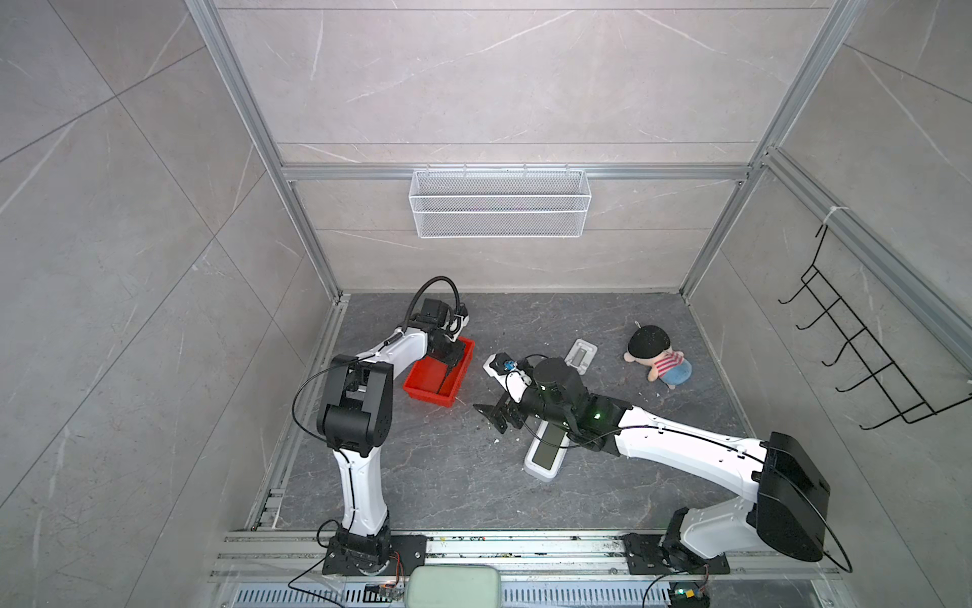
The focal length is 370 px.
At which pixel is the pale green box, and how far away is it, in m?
(428, 585), 0.696 m
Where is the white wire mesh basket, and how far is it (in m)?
(440, 210), 0.959 m
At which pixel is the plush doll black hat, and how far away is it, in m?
(648, 340), 1.000 m
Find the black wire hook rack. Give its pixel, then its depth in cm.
(910, 407), 59.2 cm
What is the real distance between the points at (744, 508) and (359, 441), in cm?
55.4
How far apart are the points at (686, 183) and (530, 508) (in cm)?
91.3
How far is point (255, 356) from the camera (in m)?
0.86
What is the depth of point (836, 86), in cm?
74.9
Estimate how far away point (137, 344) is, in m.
0.58
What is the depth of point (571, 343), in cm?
108.8
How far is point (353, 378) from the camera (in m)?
0.58
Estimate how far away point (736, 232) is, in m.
1.04
